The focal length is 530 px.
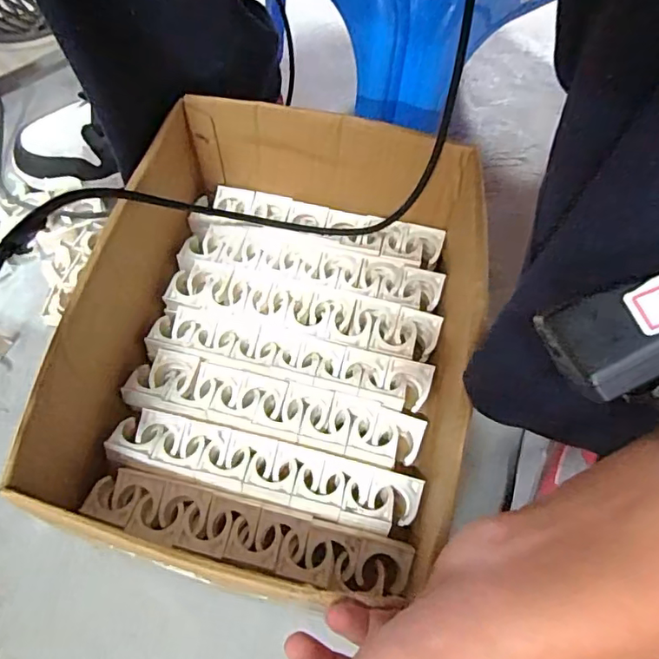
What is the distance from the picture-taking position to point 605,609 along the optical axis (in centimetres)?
13.0

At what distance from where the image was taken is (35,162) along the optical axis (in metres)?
0.459

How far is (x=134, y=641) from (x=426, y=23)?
47.5 cm

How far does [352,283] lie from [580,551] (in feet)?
0.968

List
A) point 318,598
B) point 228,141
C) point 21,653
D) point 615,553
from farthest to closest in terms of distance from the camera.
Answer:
1. point 228,141
2. point 21,653
3. point 318,598
4. point 615,553

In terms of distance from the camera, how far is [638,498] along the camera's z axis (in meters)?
0.148

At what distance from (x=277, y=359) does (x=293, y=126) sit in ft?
0.558

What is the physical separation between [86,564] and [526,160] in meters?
0.520

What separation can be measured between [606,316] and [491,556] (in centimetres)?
7.7

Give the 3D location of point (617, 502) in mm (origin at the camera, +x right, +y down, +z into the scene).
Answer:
(78, 47, 151)

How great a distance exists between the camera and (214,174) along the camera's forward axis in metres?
0.442

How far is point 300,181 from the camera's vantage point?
1.433ft

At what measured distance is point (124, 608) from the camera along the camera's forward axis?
328mm

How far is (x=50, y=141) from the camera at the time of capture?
46.8 centimetres

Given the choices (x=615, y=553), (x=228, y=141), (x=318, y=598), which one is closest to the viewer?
(x=615, y=553)

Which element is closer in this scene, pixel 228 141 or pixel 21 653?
pixel 21 653

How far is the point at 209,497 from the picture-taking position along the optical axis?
0.334m

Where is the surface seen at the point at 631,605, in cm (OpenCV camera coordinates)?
(7.0, 6.4, 12.9)

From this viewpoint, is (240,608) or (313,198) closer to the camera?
(240,608)

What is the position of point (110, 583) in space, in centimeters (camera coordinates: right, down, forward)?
(-14.3, 16.6, 33.2)

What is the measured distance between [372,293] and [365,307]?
15mm

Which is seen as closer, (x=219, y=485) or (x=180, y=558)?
(x=180, y=558)

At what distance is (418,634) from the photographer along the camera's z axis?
0.145m
